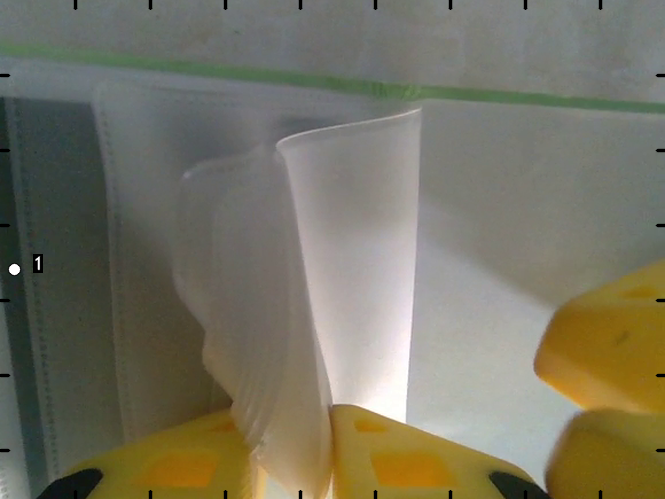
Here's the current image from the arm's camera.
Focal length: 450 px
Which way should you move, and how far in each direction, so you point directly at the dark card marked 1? That's 0.045 meters to the left and 0.040 meters up.
